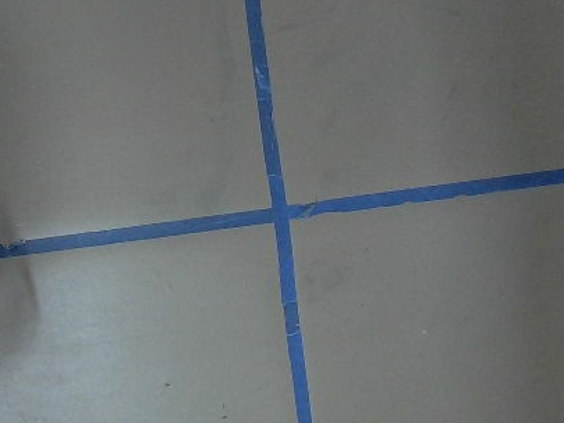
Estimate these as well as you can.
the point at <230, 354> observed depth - 0.444 meters
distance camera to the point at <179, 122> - 0.429 meters
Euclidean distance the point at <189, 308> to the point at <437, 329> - 0.174 meters
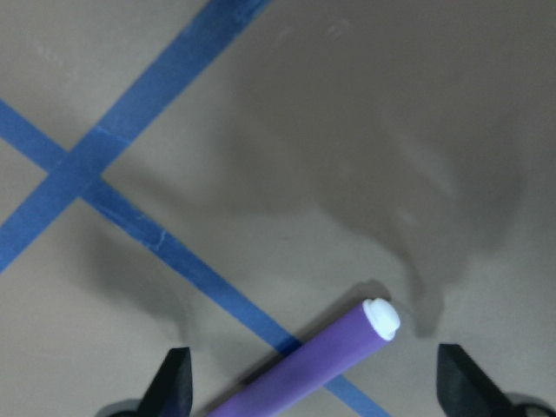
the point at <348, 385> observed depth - 0.169 meters
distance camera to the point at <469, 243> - 0.133 meters
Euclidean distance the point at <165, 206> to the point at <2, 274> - 0.065 meters
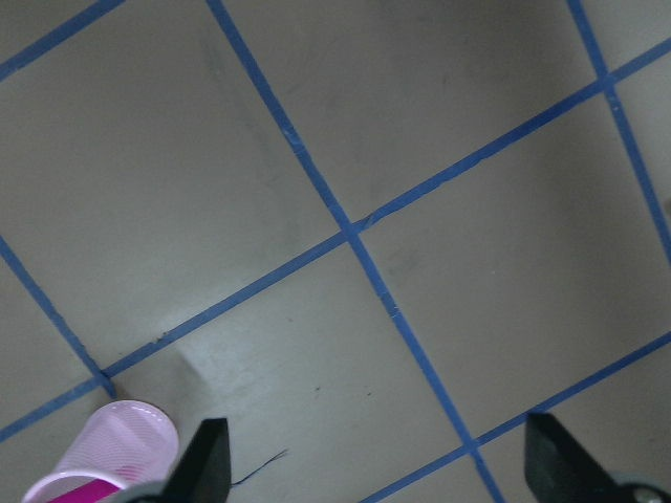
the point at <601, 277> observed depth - 0.431 meters
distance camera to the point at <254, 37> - 0.363 meters
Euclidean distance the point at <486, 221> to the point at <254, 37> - 0.237 meters
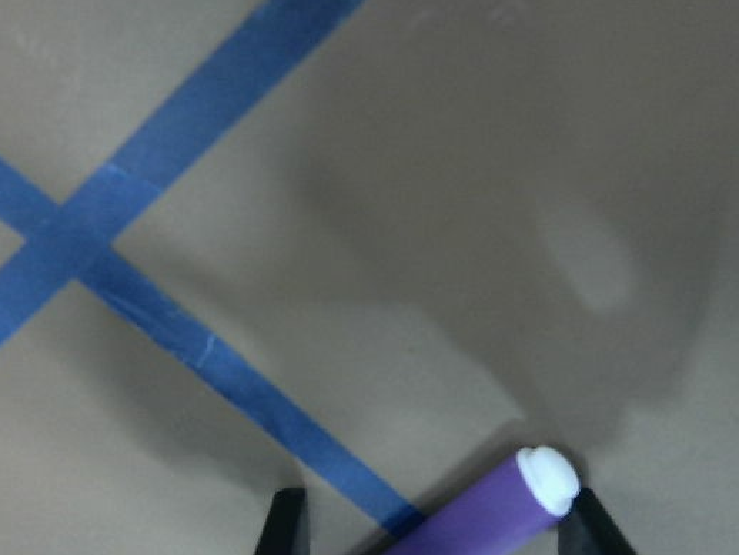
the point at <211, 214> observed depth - 0.118 meters
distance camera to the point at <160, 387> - 0.137 meters
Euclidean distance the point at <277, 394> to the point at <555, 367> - 0.057 meters
